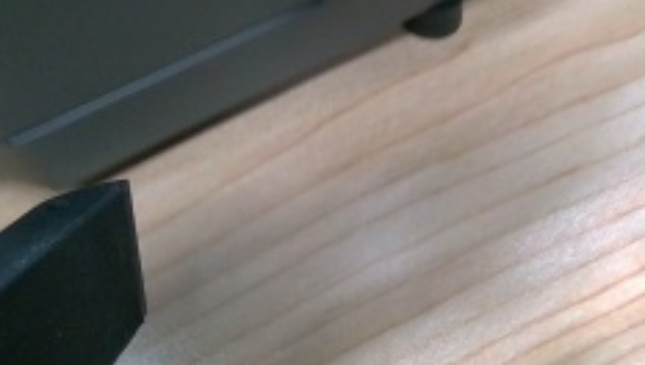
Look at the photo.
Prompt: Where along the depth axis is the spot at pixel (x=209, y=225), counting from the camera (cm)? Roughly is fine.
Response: 15 centimetres.

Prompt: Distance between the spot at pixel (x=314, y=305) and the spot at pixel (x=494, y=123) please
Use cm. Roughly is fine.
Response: 7 centimetres.

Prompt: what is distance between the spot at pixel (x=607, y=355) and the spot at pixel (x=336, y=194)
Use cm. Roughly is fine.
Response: 7 centimetres.

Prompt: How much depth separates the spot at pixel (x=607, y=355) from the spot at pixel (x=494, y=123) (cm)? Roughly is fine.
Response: 3 centimetres.

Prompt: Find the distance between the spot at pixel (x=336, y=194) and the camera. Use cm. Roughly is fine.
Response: 15 centimetres.

